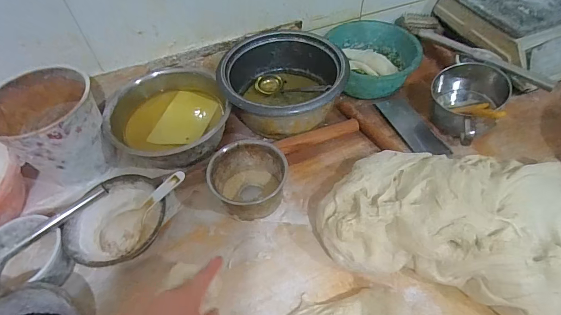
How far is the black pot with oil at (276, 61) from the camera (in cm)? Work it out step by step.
Endpoints: (216, 76), (349, 76)
True size ≈ 28.1 cm
Size in the image = 349 − 216 = 133 px
Focal length ≈ 350 px
Depth = focal length × true size ÷ size in the image = 350 × 28.1 ÷ 133 = 73.9 cm
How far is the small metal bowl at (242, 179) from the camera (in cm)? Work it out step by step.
Endpoints: (205, 179), (286, 179)
True size ≈ 14.2 cm
Size in the image = 286 − 205 = 81 px
Depth = focal length × true size ÷ size in the image = 350 × 14.2 ÷ 81 = 61.4 cm
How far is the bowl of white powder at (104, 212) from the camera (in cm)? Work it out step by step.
Endpoints: (63, 224), (163, 224)
True size ≈ 16.6 cm
Size in the image = 163 − 63 = 100 px
Depth = focal length × true size ÷ size in the image = 350 × 16.6 ÷ 100 = 58.1 cm
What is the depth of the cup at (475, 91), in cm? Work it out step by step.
Endpoints: (470, 62), (470, 144)
True size ≈ 15.8 cm
Size in the image = 144 − 62 = 82 px
Depth = focal length × true size ÷ size in the image = 350 × 15.8 ÷ 82 = 67.4 cm
